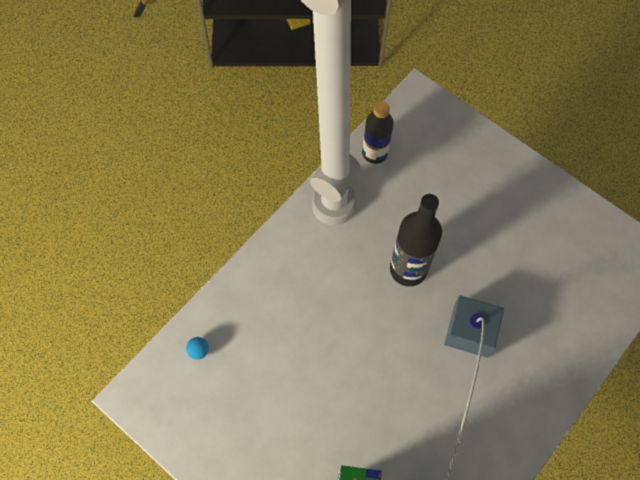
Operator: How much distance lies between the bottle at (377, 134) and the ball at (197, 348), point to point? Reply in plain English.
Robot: Measured in 3D, the distance from the bottle at (377, 134) to the ball at (197, 348) is 0.54 m.
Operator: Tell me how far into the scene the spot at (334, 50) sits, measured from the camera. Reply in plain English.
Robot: The distance from the camera to the spot at (334, 50) comes out to 1.13 m.
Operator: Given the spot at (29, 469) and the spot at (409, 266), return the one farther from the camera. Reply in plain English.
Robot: For the spot at (29, 469) versus the spot at (409, 266), the deeper object is the spot at (29, 469).
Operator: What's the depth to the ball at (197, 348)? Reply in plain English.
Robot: Relative to the camera, the ball at (197, 348) sits at a depth of 1.46 m.
